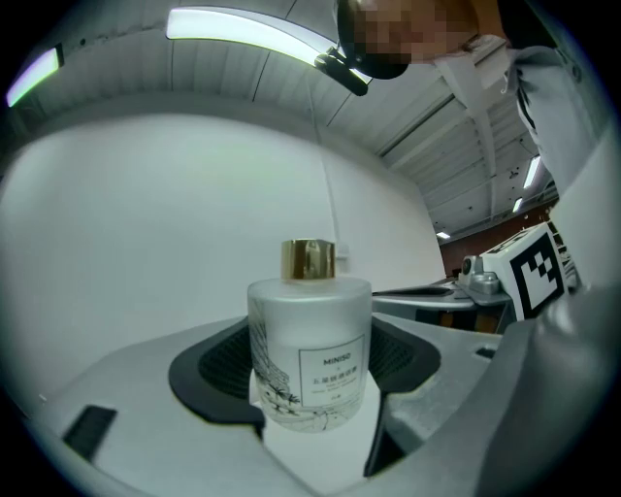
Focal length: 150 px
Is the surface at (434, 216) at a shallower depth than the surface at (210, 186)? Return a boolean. false
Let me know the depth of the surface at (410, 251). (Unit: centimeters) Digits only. 111
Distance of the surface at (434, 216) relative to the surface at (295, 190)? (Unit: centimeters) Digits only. 392
